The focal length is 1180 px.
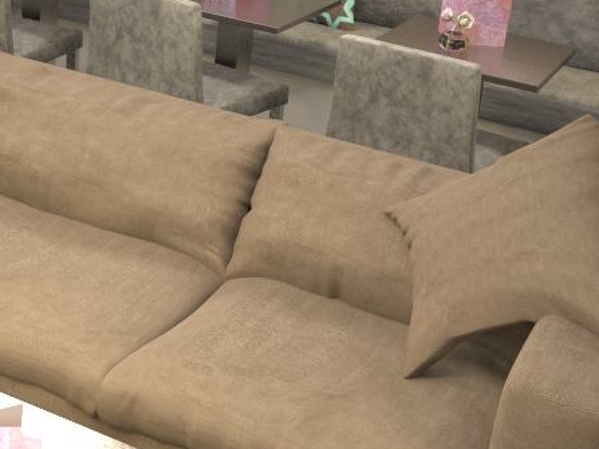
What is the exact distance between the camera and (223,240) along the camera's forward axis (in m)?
2.55

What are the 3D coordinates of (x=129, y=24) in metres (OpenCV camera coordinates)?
(-0.48, -0.56, 3.28)

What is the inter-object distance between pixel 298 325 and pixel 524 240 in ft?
1.63

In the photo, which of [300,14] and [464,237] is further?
[300,14]

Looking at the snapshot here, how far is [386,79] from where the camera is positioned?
3.01m

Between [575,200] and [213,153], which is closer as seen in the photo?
[575,200]

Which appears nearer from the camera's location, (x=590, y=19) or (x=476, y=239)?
(x=476, y=239)

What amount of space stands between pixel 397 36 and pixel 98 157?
122cm

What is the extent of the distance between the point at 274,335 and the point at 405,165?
0.53 m

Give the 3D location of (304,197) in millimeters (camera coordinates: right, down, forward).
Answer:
(10, -56, 2458)

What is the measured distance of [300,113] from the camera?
430cm

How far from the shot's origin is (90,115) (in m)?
2.64

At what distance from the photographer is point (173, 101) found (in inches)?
111

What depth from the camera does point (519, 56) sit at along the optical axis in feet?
11.3

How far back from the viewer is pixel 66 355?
2.20 metres

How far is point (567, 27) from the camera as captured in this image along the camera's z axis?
4090mm

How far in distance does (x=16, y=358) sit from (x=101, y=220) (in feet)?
1.61

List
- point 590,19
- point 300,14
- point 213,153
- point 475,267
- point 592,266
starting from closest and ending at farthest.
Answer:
point 592,266
point 475,267
point 213,153
point 300,14
point 590,19

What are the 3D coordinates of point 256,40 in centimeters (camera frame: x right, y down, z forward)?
(-15, -65, 415)

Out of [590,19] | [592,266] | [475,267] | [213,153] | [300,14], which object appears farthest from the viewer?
[590,19]

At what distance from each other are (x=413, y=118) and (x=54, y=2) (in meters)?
1.62

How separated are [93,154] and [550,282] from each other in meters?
1.07

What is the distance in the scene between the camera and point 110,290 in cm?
239
